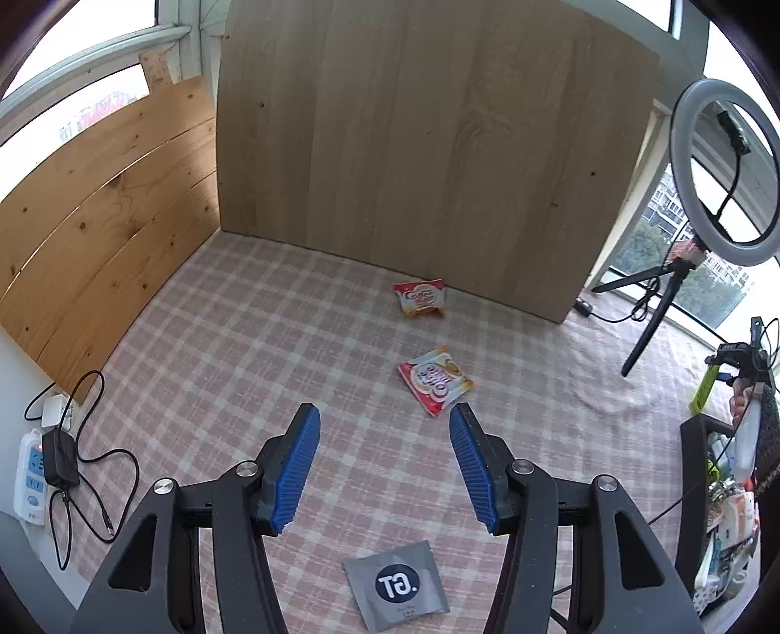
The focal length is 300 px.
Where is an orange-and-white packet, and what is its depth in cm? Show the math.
Position in the image: (434, 377)
Edge pixels: (413, 393), (455, 362)
Span in pixels = sqrt((455 - 413)**2 + (393 - 362)**2) = 52 px
Real span ~ 5.3 cm
Depth = focal length * real span / span in pixels = 300 * 5.3 / 52 = 30.6 cm
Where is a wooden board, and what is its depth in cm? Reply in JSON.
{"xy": [461, 142], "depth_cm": 26.2}
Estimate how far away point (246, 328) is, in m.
0.31
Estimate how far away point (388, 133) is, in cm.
27.3
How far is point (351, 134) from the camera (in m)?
0.28
